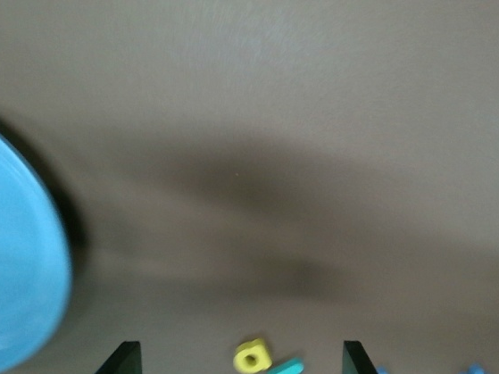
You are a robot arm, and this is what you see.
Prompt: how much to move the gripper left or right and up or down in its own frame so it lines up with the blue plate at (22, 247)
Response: Left 14.8 centimetres and up 3.8 centimetres.

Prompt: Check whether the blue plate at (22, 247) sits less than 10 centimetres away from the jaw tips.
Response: No.

